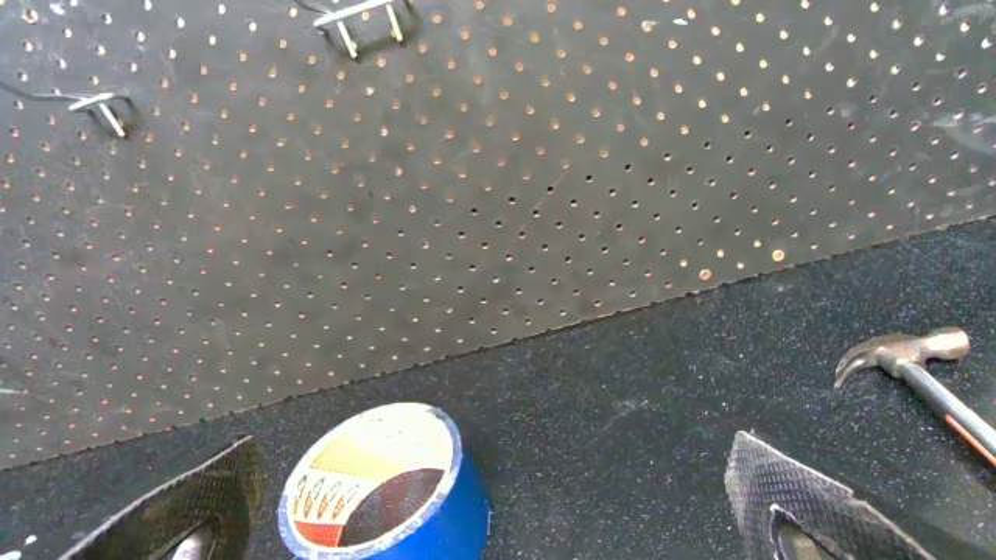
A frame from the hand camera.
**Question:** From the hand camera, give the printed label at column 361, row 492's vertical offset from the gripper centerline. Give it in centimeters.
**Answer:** down 16.6

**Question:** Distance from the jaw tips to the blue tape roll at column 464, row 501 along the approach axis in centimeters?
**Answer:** 8.3

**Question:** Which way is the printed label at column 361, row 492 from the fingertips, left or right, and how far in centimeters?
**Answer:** left 7.8

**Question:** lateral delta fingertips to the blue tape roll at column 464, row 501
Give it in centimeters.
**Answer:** left 1.6

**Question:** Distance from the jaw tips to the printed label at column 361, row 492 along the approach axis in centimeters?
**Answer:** 12.3

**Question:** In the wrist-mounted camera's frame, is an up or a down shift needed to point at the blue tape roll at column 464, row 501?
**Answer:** down

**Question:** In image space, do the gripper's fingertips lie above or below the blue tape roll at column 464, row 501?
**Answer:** above

